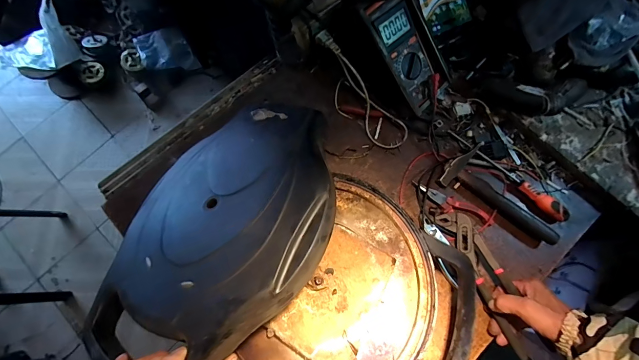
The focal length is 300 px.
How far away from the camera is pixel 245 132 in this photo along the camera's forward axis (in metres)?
0.463

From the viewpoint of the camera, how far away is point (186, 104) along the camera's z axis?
141.9 cm

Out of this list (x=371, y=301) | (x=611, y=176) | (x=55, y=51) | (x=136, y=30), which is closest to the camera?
(x=371, y=301)

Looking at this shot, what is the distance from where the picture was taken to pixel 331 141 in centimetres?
54.7

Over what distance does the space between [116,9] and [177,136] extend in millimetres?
1296

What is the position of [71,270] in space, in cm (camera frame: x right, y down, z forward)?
(-97.7, 35.4, 119.1)

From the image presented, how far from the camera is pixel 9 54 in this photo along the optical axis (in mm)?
1245

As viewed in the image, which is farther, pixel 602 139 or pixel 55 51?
pixel 55 51

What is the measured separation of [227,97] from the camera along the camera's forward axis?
0.578 m

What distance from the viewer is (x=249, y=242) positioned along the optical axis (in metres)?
0.357

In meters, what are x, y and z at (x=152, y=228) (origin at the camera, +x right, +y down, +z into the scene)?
(-0.227, 0.067, 0.413)

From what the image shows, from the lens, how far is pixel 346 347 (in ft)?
1.229

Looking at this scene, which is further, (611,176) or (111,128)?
(111,128)

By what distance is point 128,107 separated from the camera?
54.43 inches

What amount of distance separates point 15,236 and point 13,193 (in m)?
0.184

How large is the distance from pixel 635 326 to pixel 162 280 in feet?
1.867

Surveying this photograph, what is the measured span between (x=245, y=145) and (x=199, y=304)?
22.0 cm

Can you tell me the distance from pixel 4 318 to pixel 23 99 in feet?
3.049

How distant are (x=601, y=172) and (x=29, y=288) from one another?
1.761m

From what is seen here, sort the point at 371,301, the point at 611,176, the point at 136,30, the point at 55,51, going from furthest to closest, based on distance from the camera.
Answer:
the point at 136,30 → the point at 55,51 → the point at 611,176 → the point at 371,301

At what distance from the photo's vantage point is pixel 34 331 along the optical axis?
1.141 meters

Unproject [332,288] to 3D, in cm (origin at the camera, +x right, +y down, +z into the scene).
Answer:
(1.7, 14.4, 40.2)

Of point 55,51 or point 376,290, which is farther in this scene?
point 55,51
